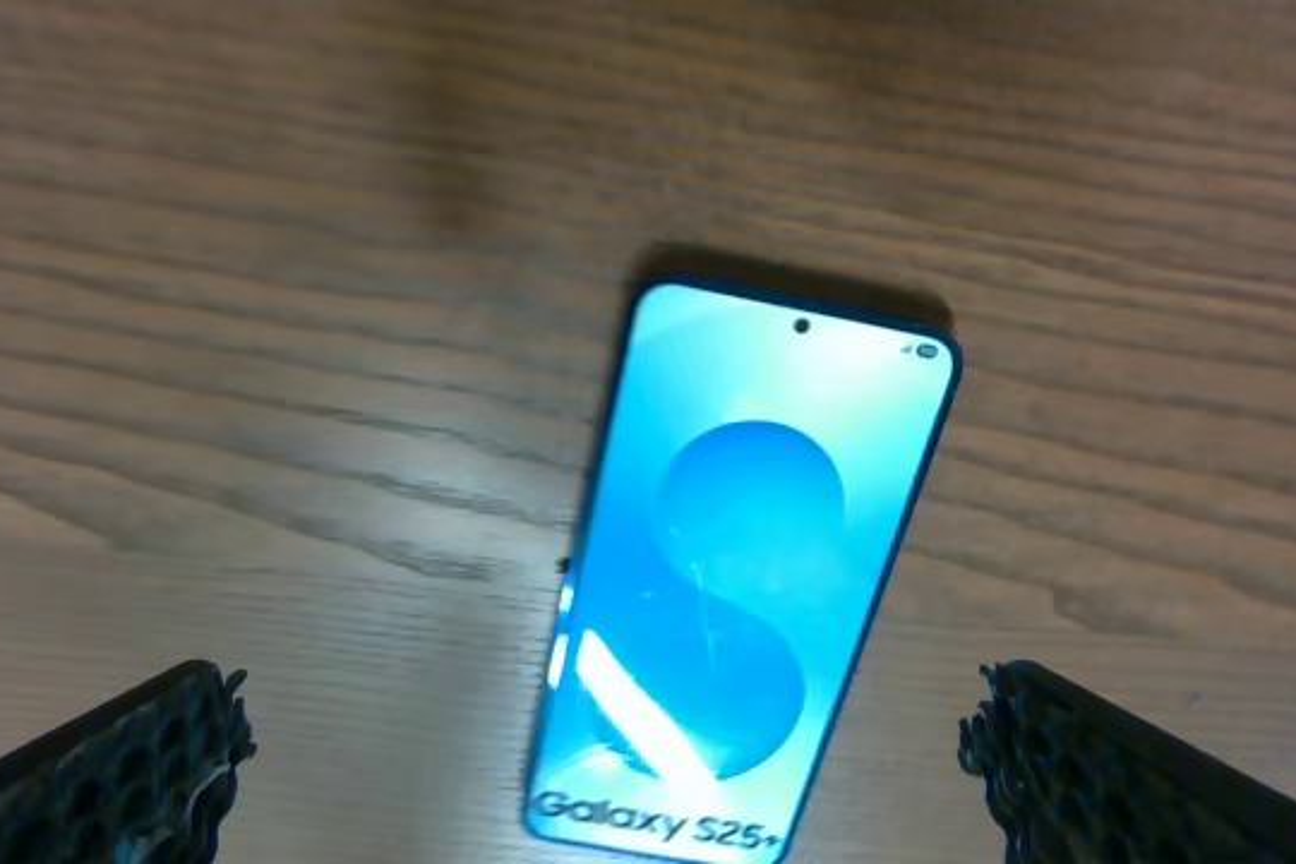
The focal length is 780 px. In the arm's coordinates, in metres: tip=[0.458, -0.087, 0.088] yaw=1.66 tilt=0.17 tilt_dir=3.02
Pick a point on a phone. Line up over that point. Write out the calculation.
Phone: at (781, 394)
Spot straight below the gripper: (581, 460)
Offset right in the image ≈ 0.044 m
Offset up in the image ≈ 0.019 m
Image right, in the arm's axes = (cos(yaw), sin(yaw)) = (cos(1.66), sin(1.66)) = (-0.089, 0.996)
Image up, in the arm's axes = (-sin(yaw), cos(yaw)) = (-0.996, -0.089)
Move = offset right * image right + offset up * image up = 0.044 * (-0.089, 0.996) + 0.019 * (-0.996, -0.089) = (-0.023, 0.042) m
Target = tip + move = (0.458, -0.087) + (-0.023, 0.042) = (0.435, -0.045) m
Distance to move = sqrt((-0.023)^2 + 0.042^2) = 0.048 m
Lined up already (within 0.02 m)? 0.048 >= 0.02, so no
